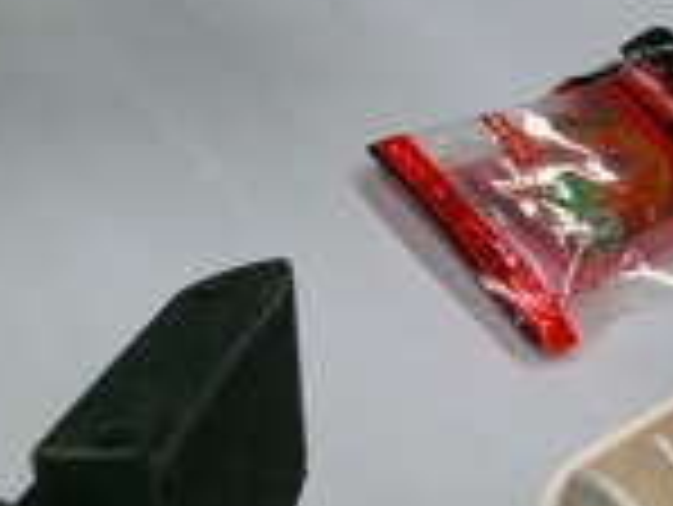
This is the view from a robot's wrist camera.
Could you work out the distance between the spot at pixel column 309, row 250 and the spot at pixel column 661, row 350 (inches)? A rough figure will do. Estimated: 5 inches.
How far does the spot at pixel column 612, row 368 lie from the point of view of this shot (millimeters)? It's 292 millimeters away.
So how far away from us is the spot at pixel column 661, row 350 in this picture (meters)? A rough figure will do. It's 0.30 meters away.
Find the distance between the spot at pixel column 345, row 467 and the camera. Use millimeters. The camera is 270 millimeters from the spot at pixel column 345, row 467.
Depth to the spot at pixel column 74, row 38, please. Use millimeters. Estimated at 441 millimeters.
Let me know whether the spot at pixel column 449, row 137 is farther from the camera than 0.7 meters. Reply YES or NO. NO
